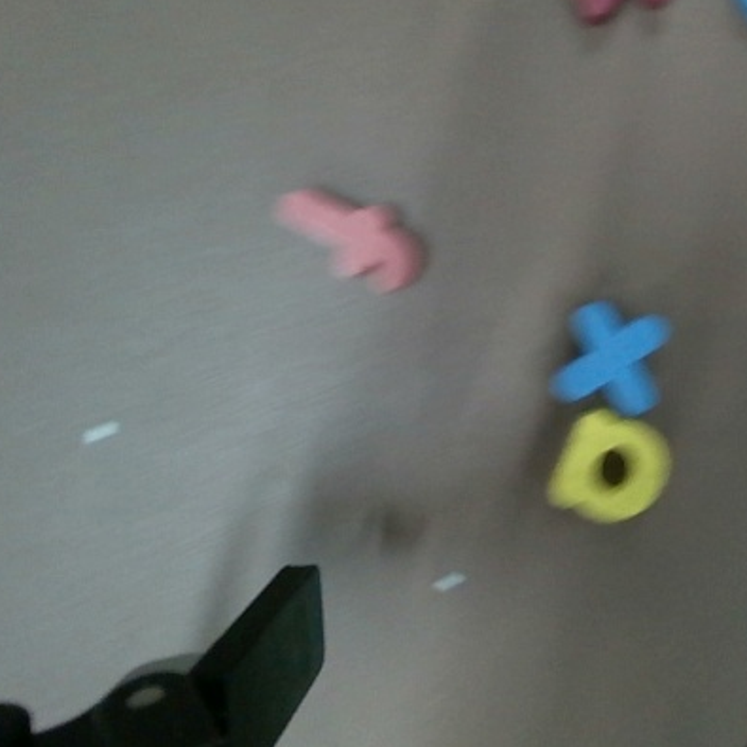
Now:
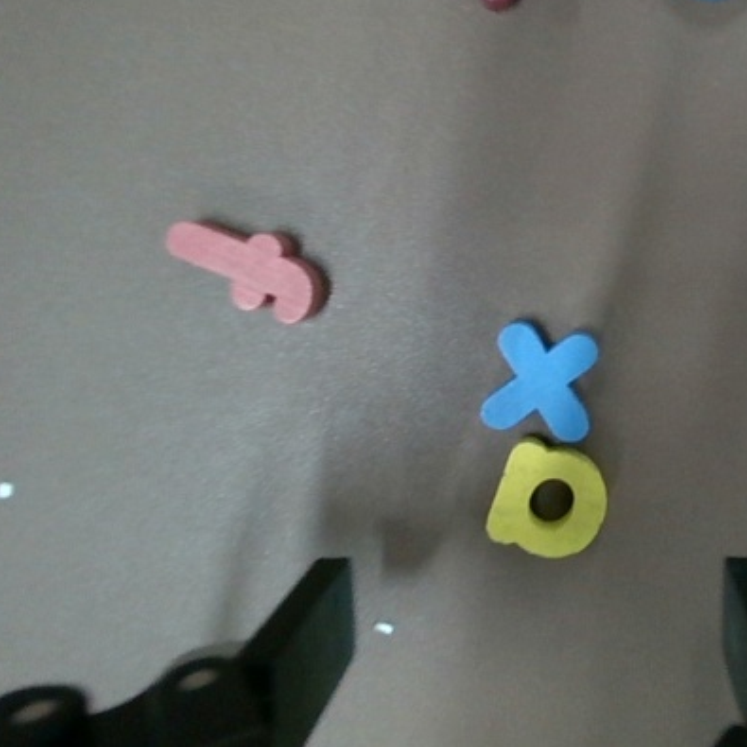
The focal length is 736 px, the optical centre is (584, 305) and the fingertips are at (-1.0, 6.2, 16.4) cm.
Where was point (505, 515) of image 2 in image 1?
[568, 481]
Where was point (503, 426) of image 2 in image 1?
[576, 396]
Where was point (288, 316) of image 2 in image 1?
[382, 286]
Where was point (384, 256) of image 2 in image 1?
[479, 235]
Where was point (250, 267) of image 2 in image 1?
[351, 239]
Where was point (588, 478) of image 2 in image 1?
[647, 449]
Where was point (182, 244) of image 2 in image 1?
[288, 214]
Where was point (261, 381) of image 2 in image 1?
[352, 343]
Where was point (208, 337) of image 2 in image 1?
[305, 300]
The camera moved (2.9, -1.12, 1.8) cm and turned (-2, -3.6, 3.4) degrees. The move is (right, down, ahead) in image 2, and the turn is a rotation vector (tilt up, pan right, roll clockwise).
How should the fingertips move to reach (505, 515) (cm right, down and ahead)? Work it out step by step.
Match in image 1: (568, 481)
Lens distortion: small
Without the rotation = (568, 481) rotated by (2, 3.6, -3.4) degrees = (624, 453)
Disparity in x = 624 − 505 = 119 px
Pixels from centre = 624 − 584 = 40 px
Depth = (focal length × move right − pixels from centre × move ahead) / disparity = (736 × 2.9 − 40 × 1.8) / 119 = (2134.4 − 72) / 119 = 2062.4 / 119 = 17.3 cm
Right of the camera = (x − centre x) × depth / focal length = (505 − 584) × 17.3 / 736 = -1.9 cm
Down from the camera = (y − centre y) × depth / focal length = (515 − 305) × 17.3 / 736 = 4.9 cm
From the fingertips = (right, down, depth) − fingertips = (-1.9, 4.9, 17.3) − (-1.0, 6.2, 16.4) = (-0.9, -1.3, 0.9) cm
Would closing now pinch that exact spot? maybe
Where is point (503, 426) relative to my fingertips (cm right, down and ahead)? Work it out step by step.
Match in image 1: (576, 396)
Lens distortion: small
Without the rotation = (576, 396) rotated by (2, 3.6, -3.4) degrees = (627, 369)
Disparity in x = 627 − 503 = 124 px
Pixels from centre = 627 − 584 = 43 px
Depth = (focal length × move right − pixels from centre × move ahead) / disparity = (736 × 2.9 − 43 × 1.8) / 124 = (2134.4 − 77.4) / 124 = 2057 / 124 = 16.6 cm
Right of the camera = (x − centre x) × depth / focal length = (503 − 584) × 16.6 / 736 = -1.8 cm
Down from the camera = (y − centre y) × depth / focal length = (426 − 305) × 16.6 / 736 = 2.7 cm
From the fingertips = (right, down, depth) − fingertips = (-1.8, 2.7, 16.6) − (-1.0, 6.2, 16.4) = (-0.8, -3.5, 0.2) cm
Would closing now pinch that exact spot? no
